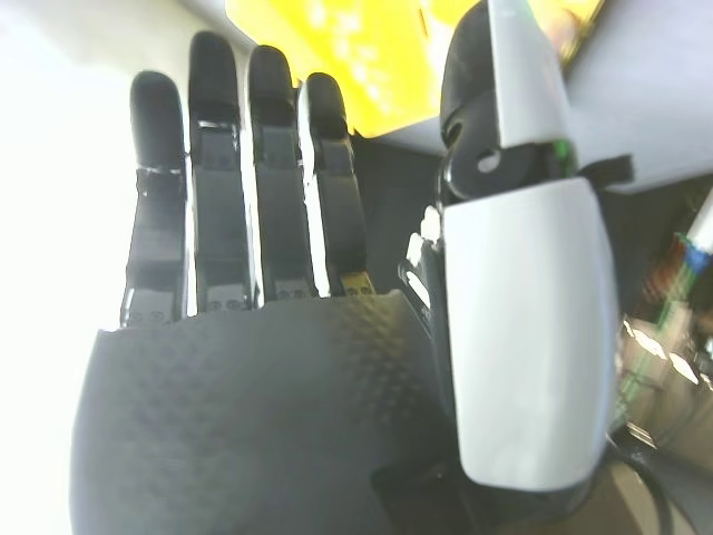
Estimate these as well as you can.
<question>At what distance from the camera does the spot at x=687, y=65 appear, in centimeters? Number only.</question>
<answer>23.5</answer>
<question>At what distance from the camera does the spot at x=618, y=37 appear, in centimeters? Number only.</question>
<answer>22.8</answer>
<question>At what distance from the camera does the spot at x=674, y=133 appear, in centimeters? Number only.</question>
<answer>34.7</answer>
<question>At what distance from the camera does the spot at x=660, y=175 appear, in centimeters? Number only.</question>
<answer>49.7</answer>
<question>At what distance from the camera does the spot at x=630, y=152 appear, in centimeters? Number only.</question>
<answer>43.4</answer>
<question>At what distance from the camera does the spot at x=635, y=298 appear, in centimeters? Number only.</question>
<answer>86.8</answer>
